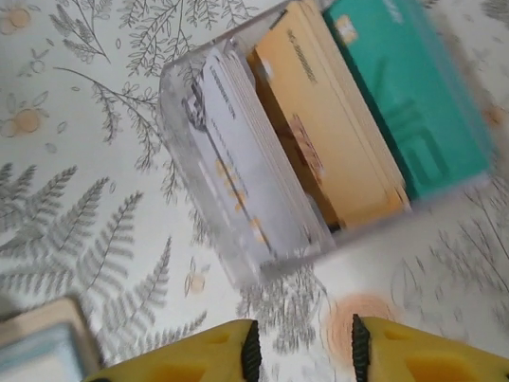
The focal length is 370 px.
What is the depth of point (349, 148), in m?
0.15
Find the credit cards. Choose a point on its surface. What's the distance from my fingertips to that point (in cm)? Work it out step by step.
Where the fingertips would meet: at (307, 335), depth ~ 9.3 cm
Credit cards: at (319, 128), depth ~ 15.3 cm
Forward = object depth - fingertip depth = 15.3 - 9.3 = 6.0 cm
Right of the fingertips ~ 0.6 cm
Down from the fingertips ~ -6.3 cm
Straight-line distance = sqrt(forward**2 + right**2 + down**2) = sqrt(6.0**2 + 0.6**2 + (-6.3)**2) = 8.7 cm
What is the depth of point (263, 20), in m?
0.15
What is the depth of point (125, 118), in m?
0.20
